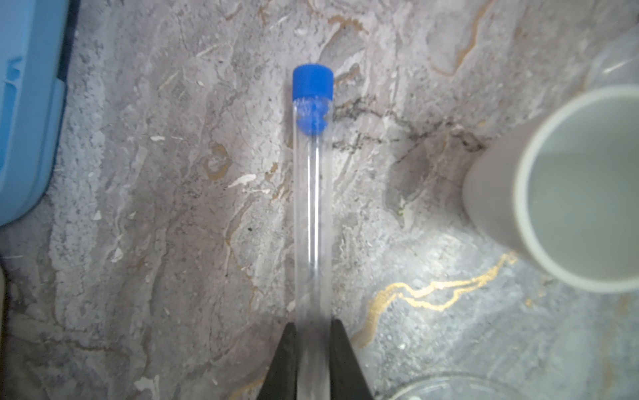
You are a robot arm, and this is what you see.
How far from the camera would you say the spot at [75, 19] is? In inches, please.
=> 3.9 in
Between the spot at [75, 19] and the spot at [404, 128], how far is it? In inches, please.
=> 5.9 in
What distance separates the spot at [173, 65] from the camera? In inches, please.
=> 3.8 in
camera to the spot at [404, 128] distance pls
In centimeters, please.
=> 9.0 cm
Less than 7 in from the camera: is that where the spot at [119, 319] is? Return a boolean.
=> true
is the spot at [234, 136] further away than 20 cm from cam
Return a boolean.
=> false
